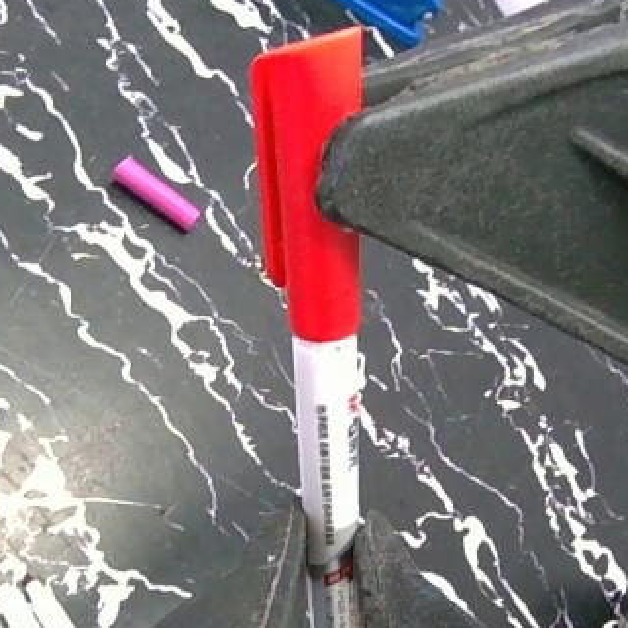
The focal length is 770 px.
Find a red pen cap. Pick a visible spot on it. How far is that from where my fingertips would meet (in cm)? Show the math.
Where the fingertips would meet: pixel (330, 529), depth ≈ 14.9 cm
Red pen cap: pixel (307, 83), depth ≈ 9.3 cm
Forward = object depth − fingertip depth = 9.3 − 14.9 = -5.6 cm
Right of the fingertips ≈ -0.2 cm
Down from the fingertips ≈ -6.1 cm
Straight-line distance = √(forward² + right² + down²) = √((-5.6)² + (-0.2)² + (-6.1)²) = 8.3 cm
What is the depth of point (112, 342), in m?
0.329
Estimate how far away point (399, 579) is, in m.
0.107
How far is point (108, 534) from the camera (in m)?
0.301
